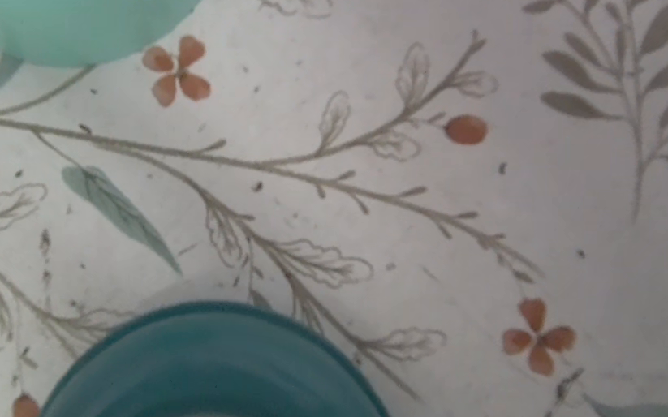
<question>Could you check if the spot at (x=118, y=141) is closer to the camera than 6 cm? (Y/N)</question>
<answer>N</answer>
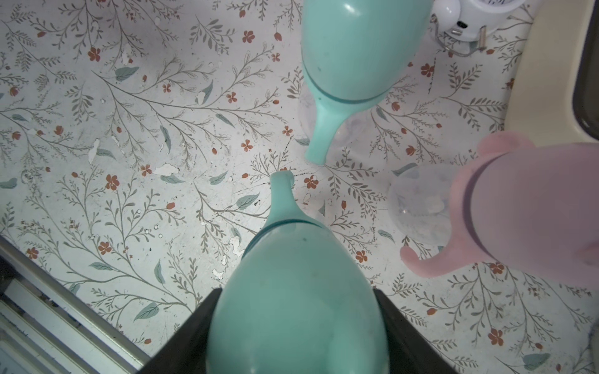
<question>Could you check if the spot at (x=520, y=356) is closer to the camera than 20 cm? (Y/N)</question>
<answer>N</answer>
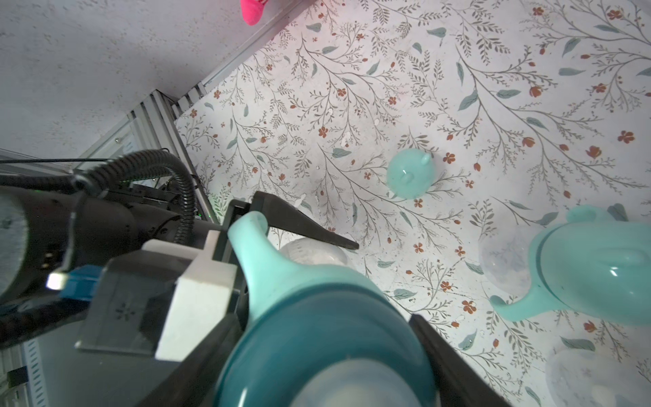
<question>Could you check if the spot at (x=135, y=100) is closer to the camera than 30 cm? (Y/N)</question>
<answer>N</answer>
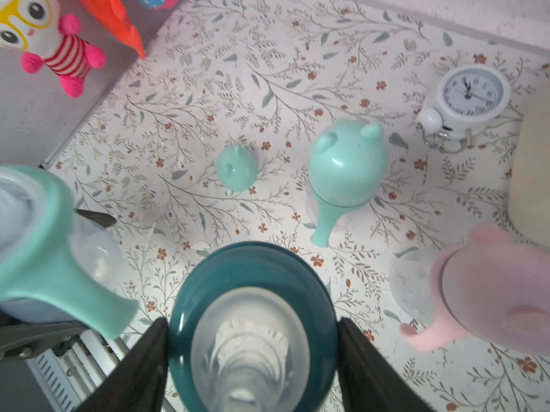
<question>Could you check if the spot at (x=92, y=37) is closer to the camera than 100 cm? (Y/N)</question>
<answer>Y</answer>
